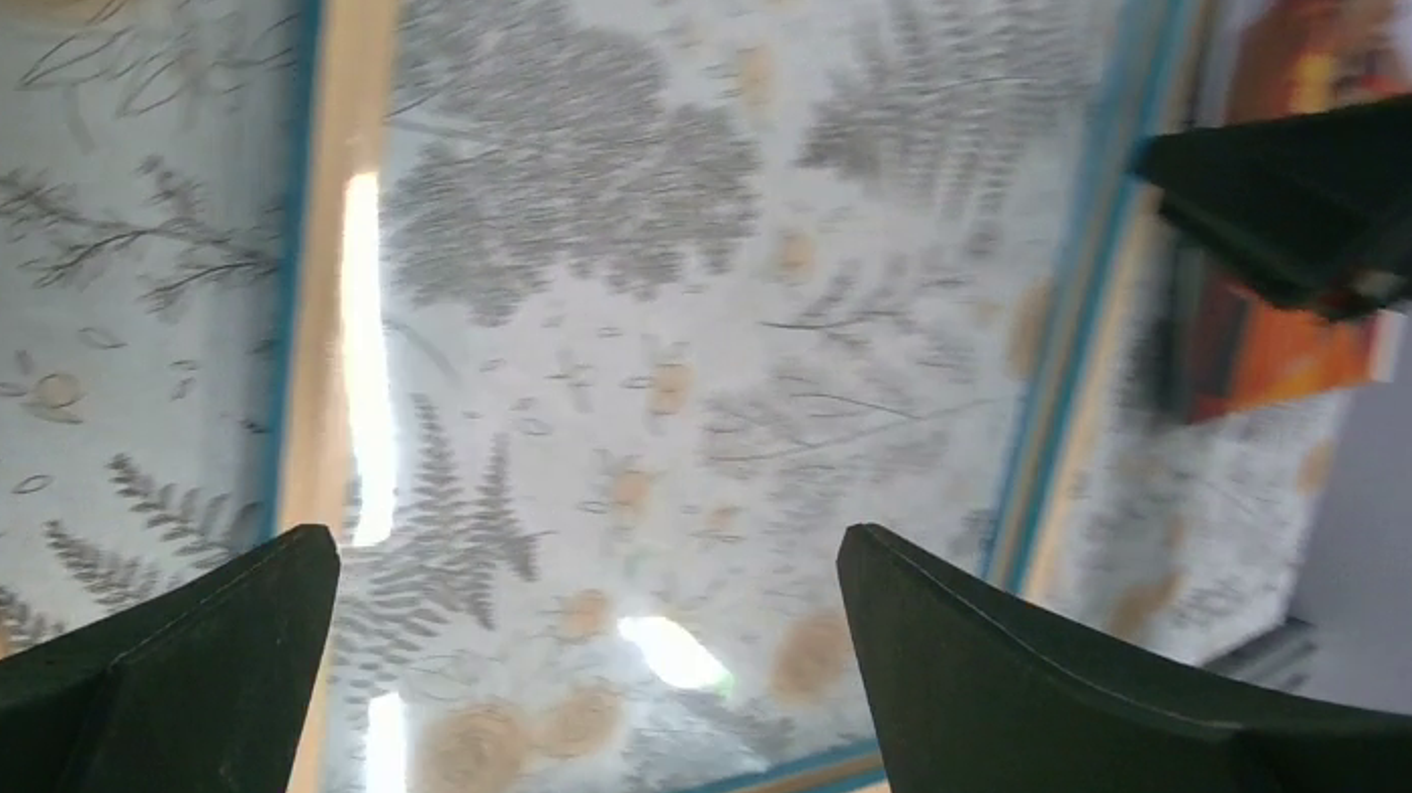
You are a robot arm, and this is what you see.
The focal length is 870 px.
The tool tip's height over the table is ten centimetres.
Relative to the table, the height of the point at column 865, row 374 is zero centimetres.
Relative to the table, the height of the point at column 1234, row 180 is six centimetres.
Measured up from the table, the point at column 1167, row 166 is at four centimetres.
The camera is twenty-one centimetres above the table.
